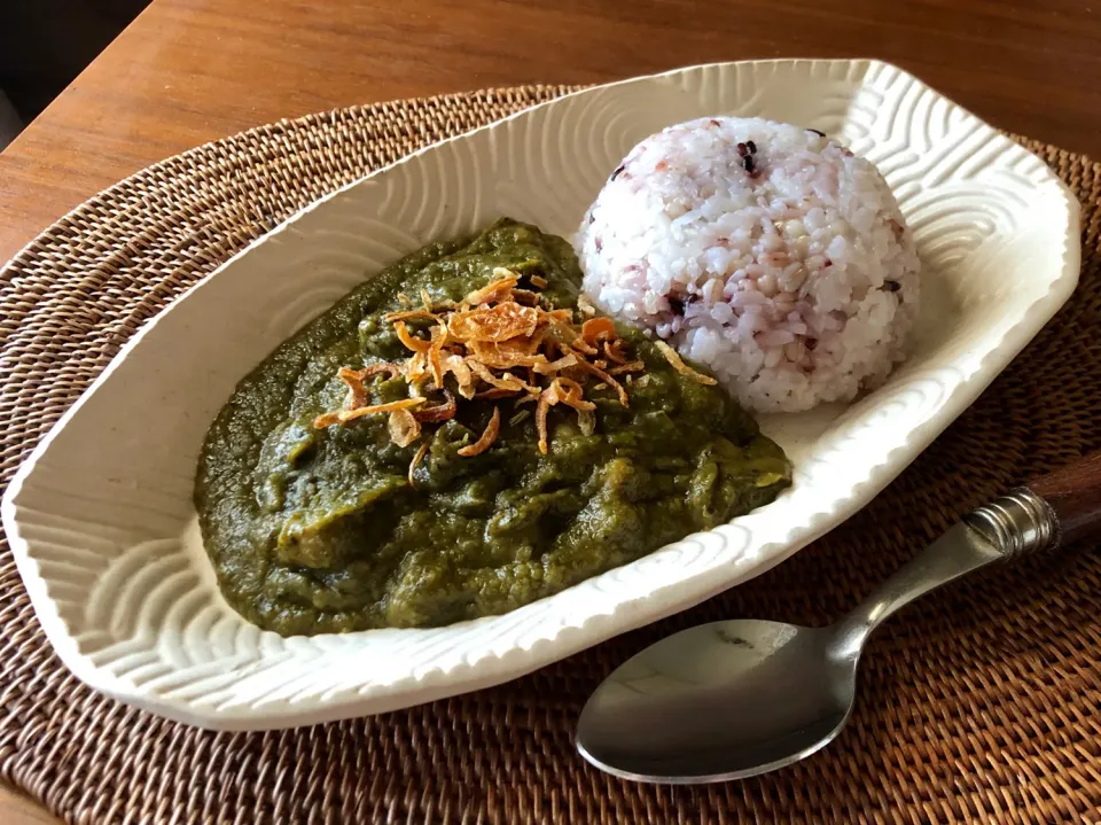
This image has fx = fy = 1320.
For the spoon bowl at (719, 702), the width is 1.4 inches.
For the scoop of rice at (757, 258), the width is 3.5 inches.
Tip to tip, the spoon bowl at (719, 702) measures about 2.5 inches.
The longest side of the pureed green sauce at (457, 510) is approximately 5.5 inches.
